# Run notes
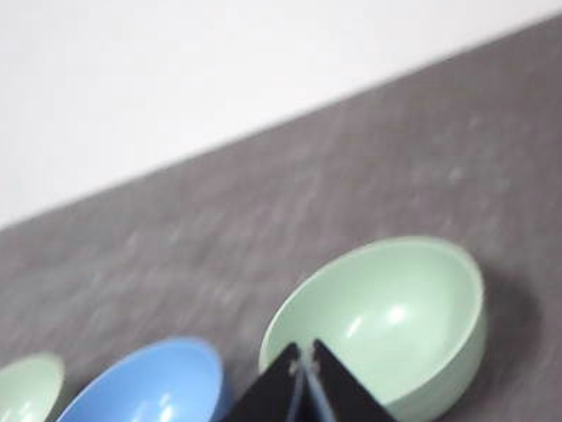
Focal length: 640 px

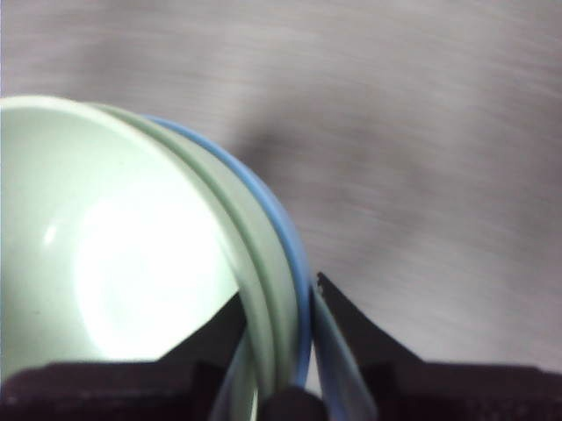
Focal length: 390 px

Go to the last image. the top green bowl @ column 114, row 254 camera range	18.3 centimeters
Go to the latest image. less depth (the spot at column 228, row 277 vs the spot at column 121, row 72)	the spot at column 228, row 277
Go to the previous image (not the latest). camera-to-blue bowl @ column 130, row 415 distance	45.7 centimeters
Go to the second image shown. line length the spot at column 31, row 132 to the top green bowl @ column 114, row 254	6.1 centimeters
